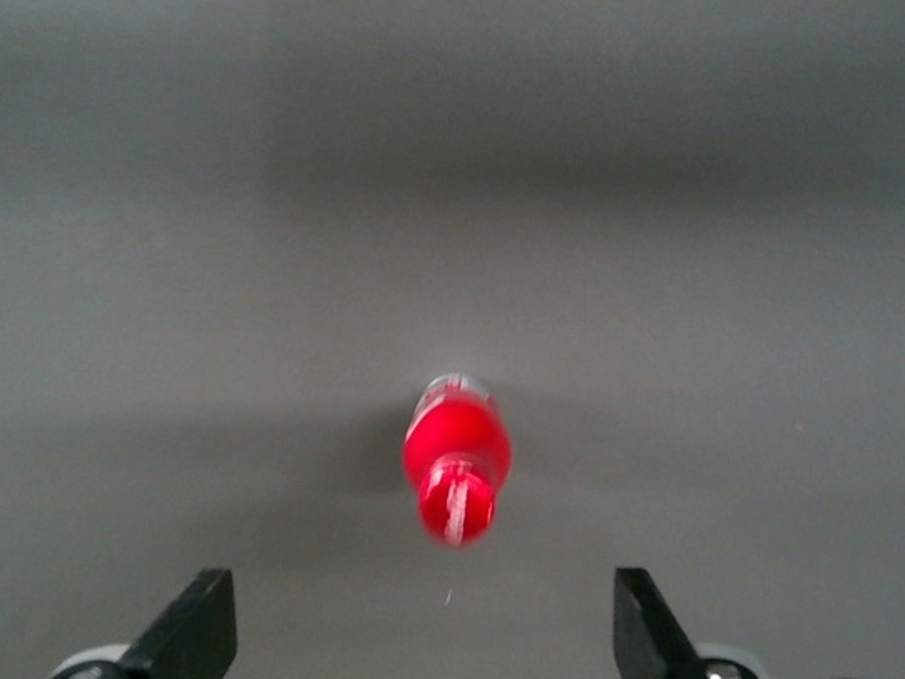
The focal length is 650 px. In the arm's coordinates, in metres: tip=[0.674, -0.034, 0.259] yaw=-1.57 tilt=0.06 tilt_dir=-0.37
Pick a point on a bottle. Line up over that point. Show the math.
Bottle: pixel (454, 452)
Going straight down, the gripper lands at: (429, 477)
Error right in the image ≈ 0.010 m
Error up in the image ≈ 0.006 m
Image right, in the arm's axes = (cos(yaw), sin(yaw)) = (cos(-1.57), sin(-1.57)) = (0.001, -1.000)
Image up, in the arm's axes = (-sin(yaw), cos(yaw)) = (1.000, 0.001)
Move = error right × image right + error up × image up = 0.010 × (0.001, -1.000) + 0.006 × (1.000, 0.001) = (0.006, -0.010) m
Target = tip + move = (0.674, -0.034) + (0.006, -0.010) = (0.680, -0.044) m
Distance to move = √(0.006² + (-0.010)²) = 0.012 m
Lined up to begin with (within 0.02 m)? 0.012 < 0.02, so yes
